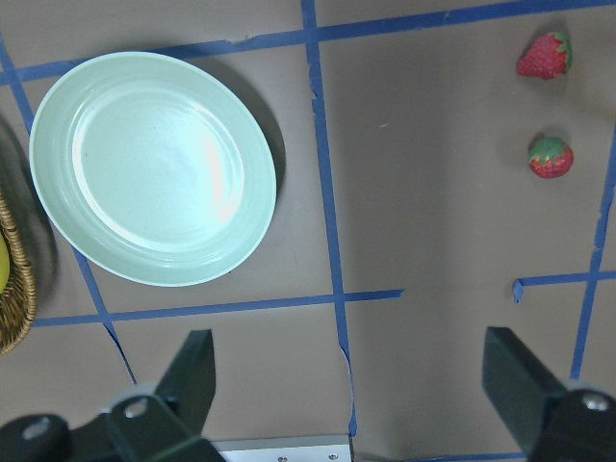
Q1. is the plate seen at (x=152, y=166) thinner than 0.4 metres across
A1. yes

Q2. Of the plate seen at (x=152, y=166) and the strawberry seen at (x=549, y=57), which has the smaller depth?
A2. the strawberry

